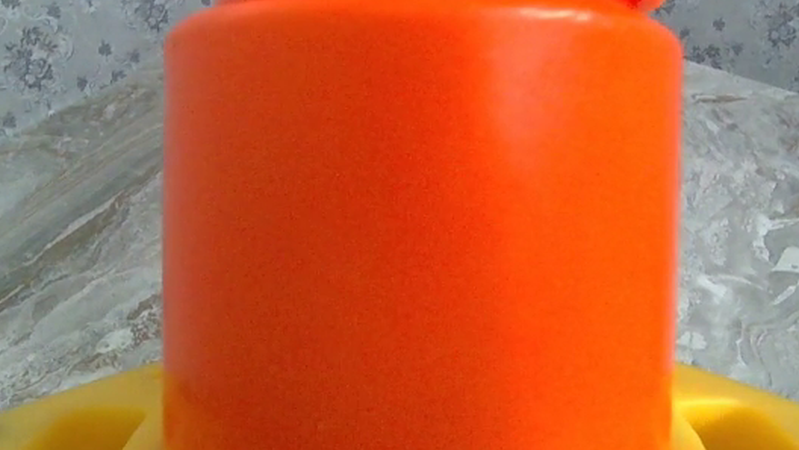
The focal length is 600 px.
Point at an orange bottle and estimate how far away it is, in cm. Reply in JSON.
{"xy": [421, 114], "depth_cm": 4.5}
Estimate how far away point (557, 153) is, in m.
0.05
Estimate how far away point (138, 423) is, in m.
0.07
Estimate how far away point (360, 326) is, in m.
0.05
